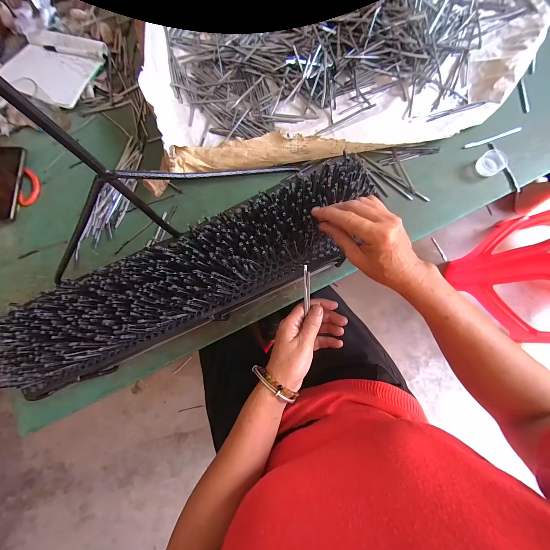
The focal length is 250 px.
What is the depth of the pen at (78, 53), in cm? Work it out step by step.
Edges: (44, 48), (107, 56)
Real span parallel to the image plane ≈ 13.9 cm
Span in the image = sqrt((107 - 44)^2 + (56 - 48)^2) = 64 px
Depth = focal length * real span / span in the image = 250 * 13.9 / 64 = 54.3 cm
